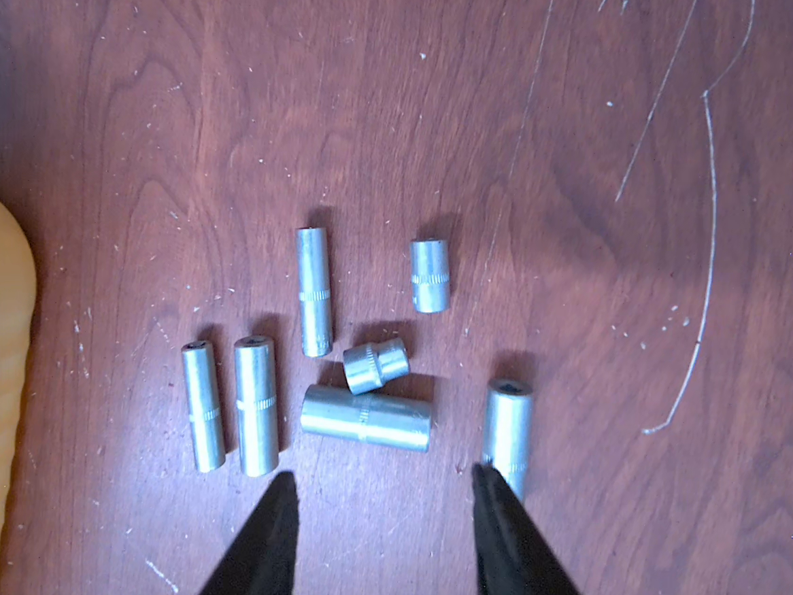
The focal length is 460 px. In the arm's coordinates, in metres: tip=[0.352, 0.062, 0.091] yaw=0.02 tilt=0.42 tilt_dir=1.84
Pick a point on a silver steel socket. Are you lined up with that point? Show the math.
Silver steel socket: at (370, 419)
Where the gripper would land: (421, 369)
Offset right in the picture ≈ -0.017 m
Offset up in the picture ≈ -0.014 m
Picture right, in the arm's axes = (cos(yaw), sin(yaw)) = (cos(0.02), sin(0.02)) = (1.000, 0.020)
Picture up, in the arm's axes = (-sin(yaw), cos(yaw)) = (-0.020, 1.000)
Move = offset right × picture right + offset up × picture up = -0.017 × (1.000, 0.020) + (-0.014) × (-0.020, 1.000) = (-0.017, -0.014) m
Target = tip + move = (0.352, 0.062) + (-0.017, -0.014) = (0.335, 0.048) m
Distance to move = √((-0.017)² + (-0.014)²) = 0.022 m
Lined up (within 0.02 m)? 0.022 ≥ 0.02, so no
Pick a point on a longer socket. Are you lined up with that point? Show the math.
Longer socket: at (311, 238)
Where the gripper would land: (421, 369)
Offset right in the picture ≈ -0.039 m
Offset up in the picture ≈ 0.046 m
Picture right, in the arm's axes = (cos(yaw), sin(yaw)) = (cos(0.02), sin(0.02)) = (1.000, 0.020)
Picture up, in the arm's axes = (-sin(yaw), cos(yaw)) = (-0.020, 1.000)
Move = offset right × picture right + offset up × picture up = -0.039 × (1.000, 0.020) + 0.046 × (-0.020, 1.000) = (-0.040, 0.045) m
Target = tip + move = (0.352, 0.062) + (-0.040, 0.045) = (0.312, 0.107) m
Distance to move = √((-0.040)² + 0.045²) = 0.060 m
Lined up (within 0.02 m)? 0.060 ≥ 0.02, so no
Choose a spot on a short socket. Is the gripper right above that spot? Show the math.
Short socket: at (375, 362)
Where the gripper would land: (421, 369)
Offset right in the picture ≈ -0.016 m
Offset up in the picture ≈ 0.005 m
Picture right, in the arm's axes = (cos(yaw), sin(yaw)) = (cos(0.02), sin(0.02)) = (1.000, 0.020)
Picture up, in the arm's axes = (-sin(yaw), cos(yaw)) = (-0.020, 1.000)
Move = offset right × picture right + offset up × picture up = -0.016 × (1.000, 0.020) + 0.005 × (-0.020, 1.000) = (-0.016, 0.005) m
Target = tip + move = (0.352, 0.062) + (-0.016, 0.005) = (0.336, 0.067) m
Distance to move = √((-0.016)² + 0.005²) = 0.017 m
Lined up (within 0.02 m)? 0.017 < 0.02, so yes
